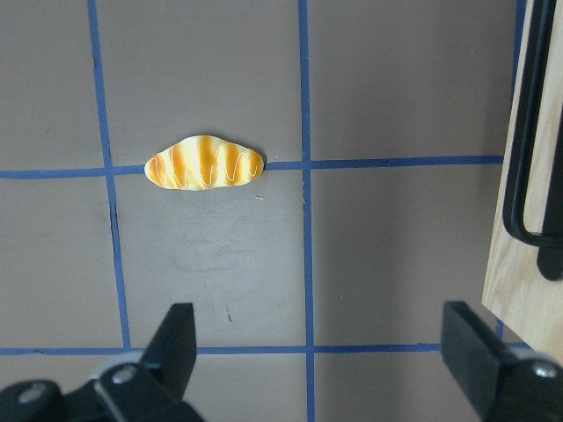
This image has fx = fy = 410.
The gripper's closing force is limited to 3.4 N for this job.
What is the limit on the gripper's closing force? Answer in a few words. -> 3.4 N
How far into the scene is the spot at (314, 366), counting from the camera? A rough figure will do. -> 54 cm.
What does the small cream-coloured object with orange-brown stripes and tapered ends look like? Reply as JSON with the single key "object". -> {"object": "bread roll"}
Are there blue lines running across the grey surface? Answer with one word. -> Yes
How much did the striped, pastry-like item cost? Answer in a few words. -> Can't tell from the photo.
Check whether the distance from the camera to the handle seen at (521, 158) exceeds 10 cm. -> Yep.
